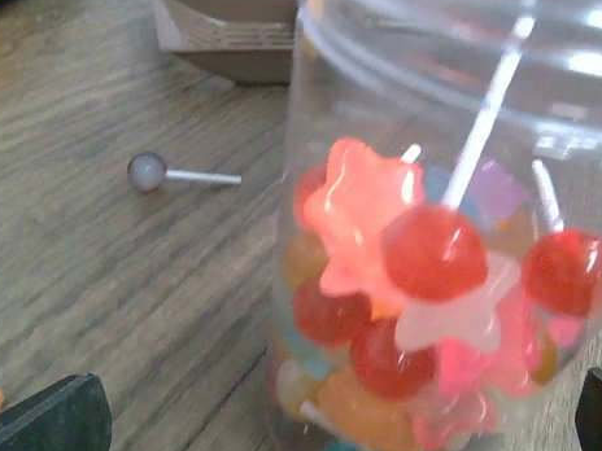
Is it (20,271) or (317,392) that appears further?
(20,271)

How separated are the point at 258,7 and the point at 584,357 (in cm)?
27.1

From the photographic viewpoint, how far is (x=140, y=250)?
0.578 feet

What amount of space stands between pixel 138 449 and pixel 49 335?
45 millimetres

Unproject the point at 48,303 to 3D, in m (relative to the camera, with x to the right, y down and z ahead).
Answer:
(-0.075, 0.023, 0.157)

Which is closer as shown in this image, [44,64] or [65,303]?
[65,303]

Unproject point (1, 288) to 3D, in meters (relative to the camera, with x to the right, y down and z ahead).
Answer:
(-0.090, 0.019, 0.160)

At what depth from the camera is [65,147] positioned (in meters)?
0.216

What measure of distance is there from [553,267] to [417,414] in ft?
0.124

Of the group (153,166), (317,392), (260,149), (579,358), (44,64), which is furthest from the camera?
(44,64)

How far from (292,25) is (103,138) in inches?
6.26

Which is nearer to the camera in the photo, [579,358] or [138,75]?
[579,358]

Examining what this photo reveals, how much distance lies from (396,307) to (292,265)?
2.3cm

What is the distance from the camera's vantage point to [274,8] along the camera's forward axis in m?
0.322

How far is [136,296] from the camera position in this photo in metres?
0.162

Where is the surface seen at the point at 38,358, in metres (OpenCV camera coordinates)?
(-0.071, 0.036, 0.143)

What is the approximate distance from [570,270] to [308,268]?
4.1 cm

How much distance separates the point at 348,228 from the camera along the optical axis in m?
0.077

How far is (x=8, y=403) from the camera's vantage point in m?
0.133

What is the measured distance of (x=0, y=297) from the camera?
0.157 m

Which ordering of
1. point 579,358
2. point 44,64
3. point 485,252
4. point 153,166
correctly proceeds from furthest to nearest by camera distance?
point 44,64
point 153,166
point 579,358
point 485,252

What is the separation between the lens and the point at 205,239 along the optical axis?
183 millimetres

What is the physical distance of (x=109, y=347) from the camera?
0.147m
